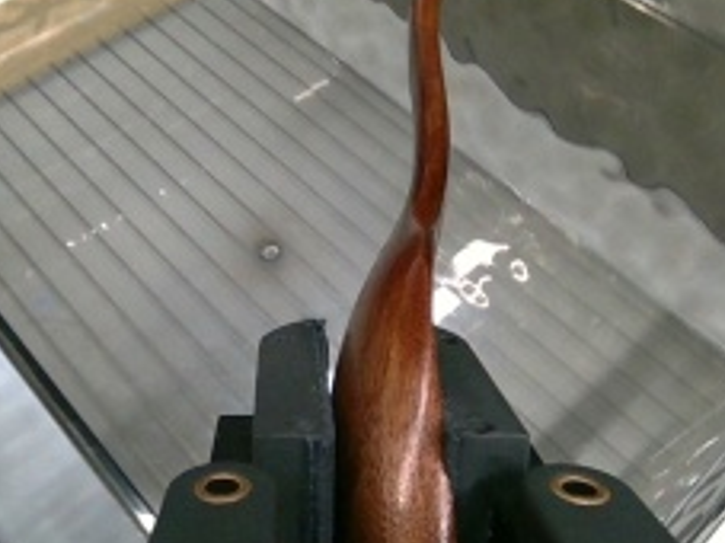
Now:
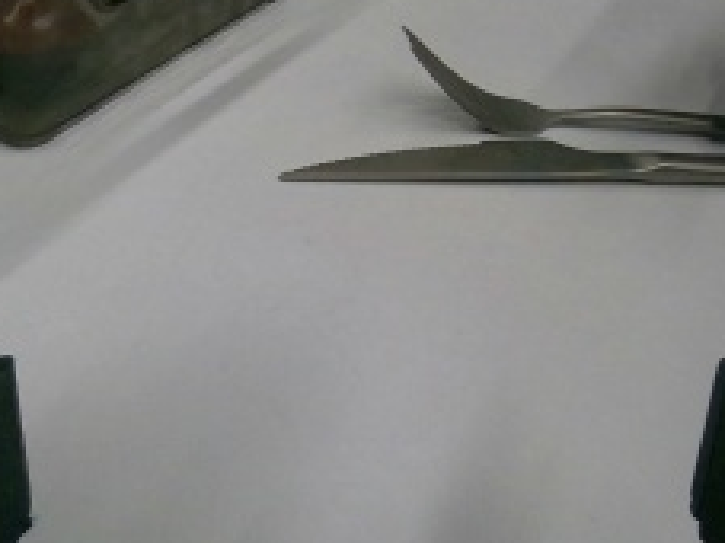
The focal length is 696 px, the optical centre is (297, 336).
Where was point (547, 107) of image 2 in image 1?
out of view
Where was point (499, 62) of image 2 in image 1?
out of view
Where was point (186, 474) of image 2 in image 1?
out of view
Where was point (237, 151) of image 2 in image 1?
out of view
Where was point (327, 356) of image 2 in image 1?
out of view
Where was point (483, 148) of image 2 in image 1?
out of view
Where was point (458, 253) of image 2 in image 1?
out of view
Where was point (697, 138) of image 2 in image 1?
out of view
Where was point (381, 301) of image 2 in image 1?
out of view
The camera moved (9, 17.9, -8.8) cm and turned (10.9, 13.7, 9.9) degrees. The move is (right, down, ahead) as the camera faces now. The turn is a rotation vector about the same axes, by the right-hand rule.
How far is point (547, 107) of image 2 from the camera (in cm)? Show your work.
Match in image 1: out of view, so can't triangulate
Depth by eye ≈ 26.1 cm
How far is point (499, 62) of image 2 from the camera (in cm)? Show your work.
Match in image 1: out of view, so can't triangulate
Depth by eye ≈ 28.0 cm
